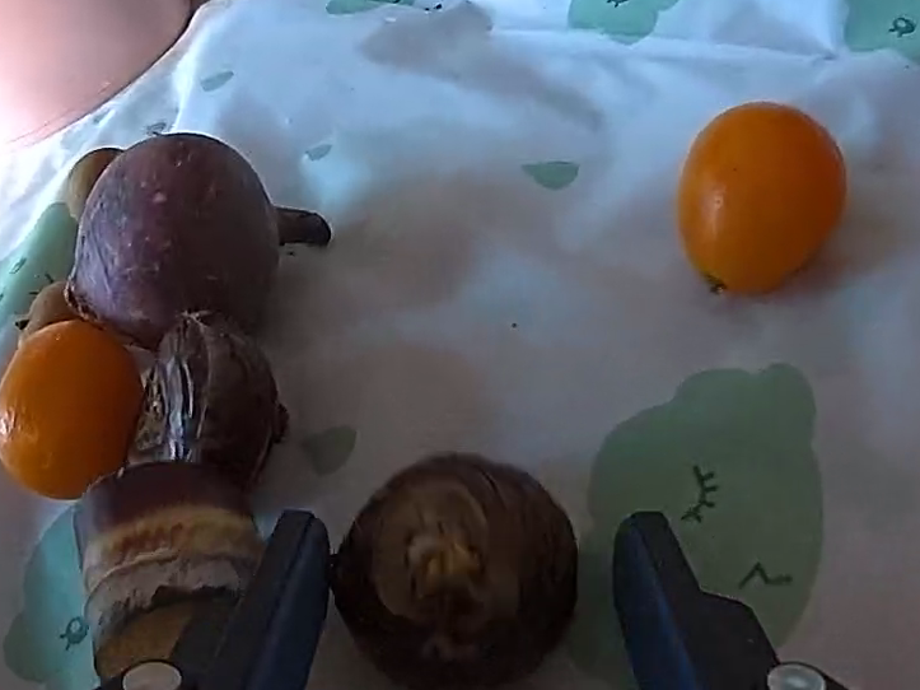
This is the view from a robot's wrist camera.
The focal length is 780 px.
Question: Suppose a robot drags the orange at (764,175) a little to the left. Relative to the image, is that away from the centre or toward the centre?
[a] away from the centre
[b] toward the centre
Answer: b

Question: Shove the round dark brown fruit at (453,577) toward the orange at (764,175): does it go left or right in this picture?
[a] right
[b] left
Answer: a

